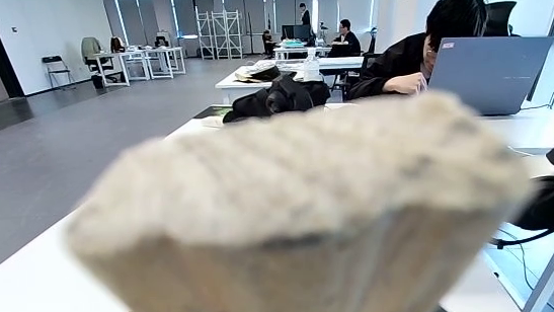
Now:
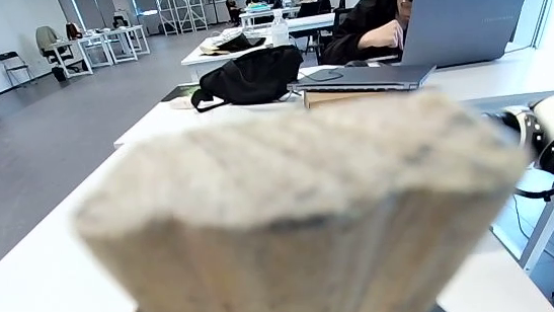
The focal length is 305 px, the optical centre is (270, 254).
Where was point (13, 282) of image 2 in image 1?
[44, 259]
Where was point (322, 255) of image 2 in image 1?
moved
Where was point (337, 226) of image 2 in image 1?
moved
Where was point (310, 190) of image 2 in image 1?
moved
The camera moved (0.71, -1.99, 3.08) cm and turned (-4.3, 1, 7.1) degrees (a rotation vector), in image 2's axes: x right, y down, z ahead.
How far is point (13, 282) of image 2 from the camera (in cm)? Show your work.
In image 1: (44, 259)
Lens distortion: small
With the camera's turn undone = (44, 259) rotated by (4.3, -1, -7.1) degrees = (37, 265)
Parallax in x = 37 − 13 = 24 px
Pixels from centre = 37 − 270 = -233 px
Depth = (focal length × move right − pixels from centre × move ahead) / parallax = (305 × 0.71 − (-233) × 3.08) / 24 = (216.55 − (-717.64)) / 24 = 934.19 / 24 = 38.9 cm
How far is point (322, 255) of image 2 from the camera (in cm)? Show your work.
In image 1: it moved, so can't triangulate
Depth by eye ≈ 4.5 cm
